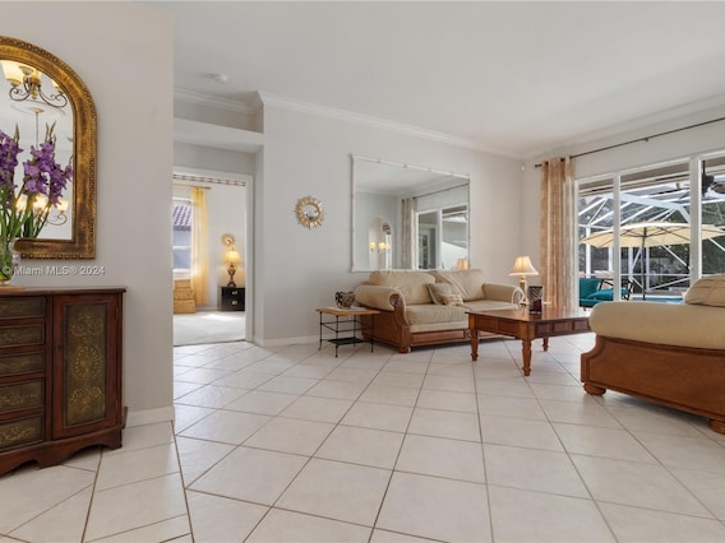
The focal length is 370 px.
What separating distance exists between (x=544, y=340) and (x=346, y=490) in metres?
3.54

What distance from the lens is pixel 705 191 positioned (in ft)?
16.0

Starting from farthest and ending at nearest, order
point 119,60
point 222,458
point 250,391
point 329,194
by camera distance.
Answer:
point 329,194
point 250,391
point 119,60
point 222,458

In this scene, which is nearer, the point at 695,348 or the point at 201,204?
the point at 695,348

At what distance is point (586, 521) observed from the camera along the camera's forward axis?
138 centimetres

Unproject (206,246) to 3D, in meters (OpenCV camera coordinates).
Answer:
(-3.64, -0.58, 8.51)

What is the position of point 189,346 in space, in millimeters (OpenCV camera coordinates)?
(-2130, 918, 4497)

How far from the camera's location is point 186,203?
845 centimetres

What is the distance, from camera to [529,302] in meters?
4.04

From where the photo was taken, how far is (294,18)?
120 inches

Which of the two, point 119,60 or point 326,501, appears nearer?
point 326,501

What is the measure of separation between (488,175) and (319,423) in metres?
5.46

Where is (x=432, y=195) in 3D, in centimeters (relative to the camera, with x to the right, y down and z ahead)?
(107, -118, 583)

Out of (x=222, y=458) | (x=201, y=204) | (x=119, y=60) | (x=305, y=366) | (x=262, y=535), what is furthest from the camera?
(x=201, y=204)

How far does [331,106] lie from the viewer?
4.72 m

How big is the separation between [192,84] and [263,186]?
4.34ft

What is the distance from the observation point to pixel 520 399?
2.72 meters

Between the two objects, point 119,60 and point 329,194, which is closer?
point 119,60

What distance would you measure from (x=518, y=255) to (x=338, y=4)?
5.21 m

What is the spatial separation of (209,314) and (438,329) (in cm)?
536

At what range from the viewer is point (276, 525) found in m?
1.33

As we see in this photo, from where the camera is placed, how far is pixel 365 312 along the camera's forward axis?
4.11 m

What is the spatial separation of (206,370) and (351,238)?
2470 mm
